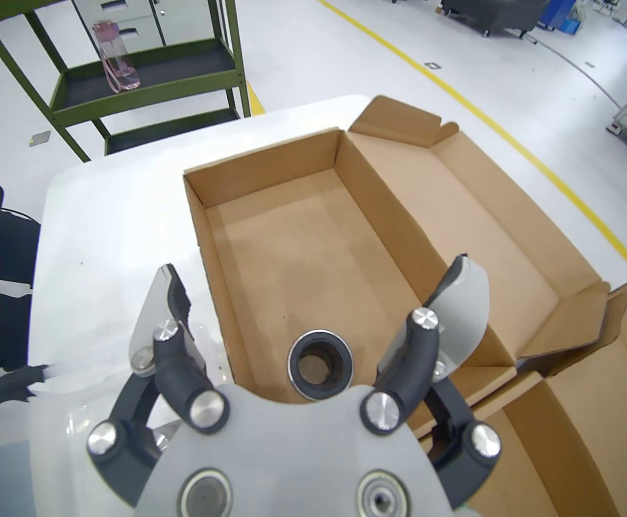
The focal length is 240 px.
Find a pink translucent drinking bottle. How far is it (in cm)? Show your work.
Position in the image: (120, 72)
Opposite edges: (101, 61), (126, 51)
Size in the image = √((126 - 101)² + (61 - 51)²) = 27 px
Physical size ≈ 9.0 cm
Distance from the camera = focal length × physical size / size in the image = 240 × 9.0 / 27 = 80.0 cm
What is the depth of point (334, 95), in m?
1.560
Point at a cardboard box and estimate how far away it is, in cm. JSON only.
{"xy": [334, 230], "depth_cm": 31.0}
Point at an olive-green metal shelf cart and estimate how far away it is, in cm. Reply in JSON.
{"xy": [170, 72], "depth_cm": 86.8}
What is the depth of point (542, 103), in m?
1.618
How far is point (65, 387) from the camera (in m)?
0.224
